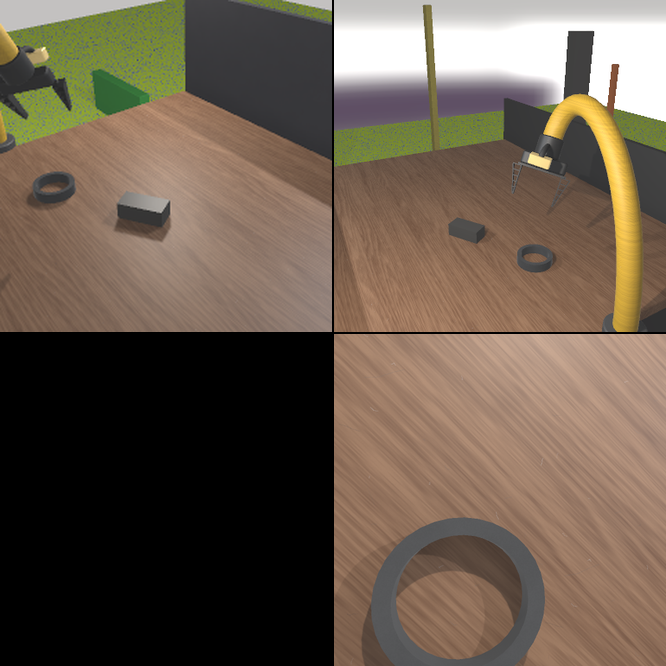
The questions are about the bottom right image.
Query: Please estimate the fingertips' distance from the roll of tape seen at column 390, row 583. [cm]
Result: 18cm from the fingertips.
